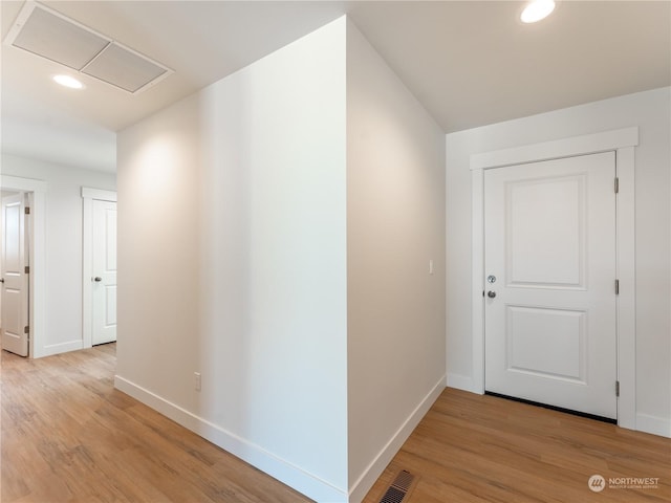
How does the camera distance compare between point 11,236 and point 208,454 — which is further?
point 11,236

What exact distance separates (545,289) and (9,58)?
4.08 metres

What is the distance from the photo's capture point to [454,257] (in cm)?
301

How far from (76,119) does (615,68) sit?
163 inches

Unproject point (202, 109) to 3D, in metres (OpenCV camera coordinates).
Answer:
(-0.94, -1.01, 2.20)

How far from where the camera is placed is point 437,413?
2.50m

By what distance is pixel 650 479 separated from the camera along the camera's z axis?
69.6 inches

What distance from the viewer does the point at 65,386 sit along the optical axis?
298 cm

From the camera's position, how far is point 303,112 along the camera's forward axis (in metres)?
1.67

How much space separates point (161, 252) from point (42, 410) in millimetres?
1610

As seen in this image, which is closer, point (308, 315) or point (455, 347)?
point (308, 315)

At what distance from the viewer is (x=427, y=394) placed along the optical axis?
2.55 m

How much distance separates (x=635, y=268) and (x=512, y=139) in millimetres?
1368

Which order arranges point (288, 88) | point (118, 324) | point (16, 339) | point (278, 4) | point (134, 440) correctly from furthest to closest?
1. point (16, 339)
2. point (118, 324)
3. point (134, 440)
4. point (288, 88)
5. point (278, 4)

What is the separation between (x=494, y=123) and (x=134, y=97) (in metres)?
2.98

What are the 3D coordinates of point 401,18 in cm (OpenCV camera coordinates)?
(33, -117, 155)

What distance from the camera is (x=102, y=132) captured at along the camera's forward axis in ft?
9.82

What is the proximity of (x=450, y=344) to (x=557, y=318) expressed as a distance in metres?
0.92

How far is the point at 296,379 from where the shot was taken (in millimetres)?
1688

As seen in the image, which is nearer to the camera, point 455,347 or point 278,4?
point 278,4

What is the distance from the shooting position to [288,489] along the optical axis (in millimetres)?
1683

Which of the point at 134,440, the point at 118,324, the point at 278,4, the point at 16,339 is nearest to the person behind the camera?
the point at 278,4

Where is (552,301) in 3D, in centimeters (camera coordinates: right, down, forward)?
(182, 42, 259)
